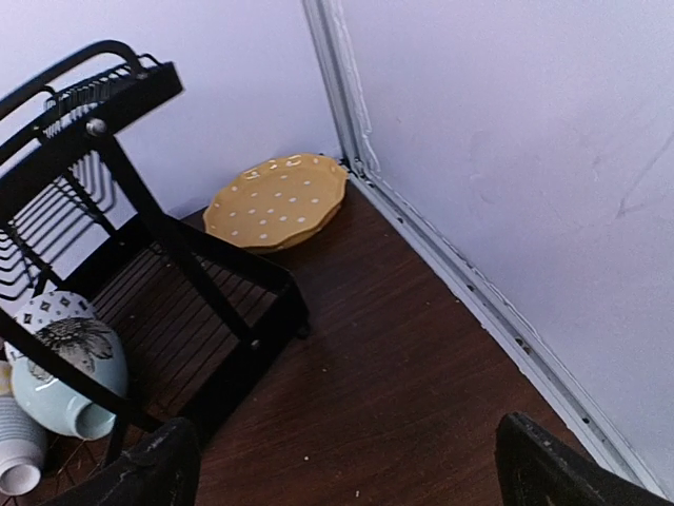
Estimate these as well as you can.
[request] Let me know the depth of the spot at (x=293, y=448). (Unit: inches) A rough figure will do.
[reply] The camera sees the spot at (x=293, y=448) at a depth of 10 in.
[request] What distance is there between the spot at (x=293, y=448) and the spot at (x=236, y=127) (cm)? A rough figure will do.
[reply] The segment joining the spot at (x=293, y=448) and the spot at (x=236, y=127) has a length of 41 cm.
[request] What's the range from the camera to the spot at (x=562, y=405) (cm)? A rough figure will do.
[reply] In camera coordinates, the spot at (x=562, y=405) has a depth of 22 cm.
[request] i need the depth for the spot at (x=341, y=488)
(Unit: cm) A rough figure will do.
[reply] The spot at (x=341, y=488) is at a depth of 21 cm.
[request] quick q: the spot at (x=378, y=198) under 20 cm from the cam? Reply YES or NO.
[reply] NO
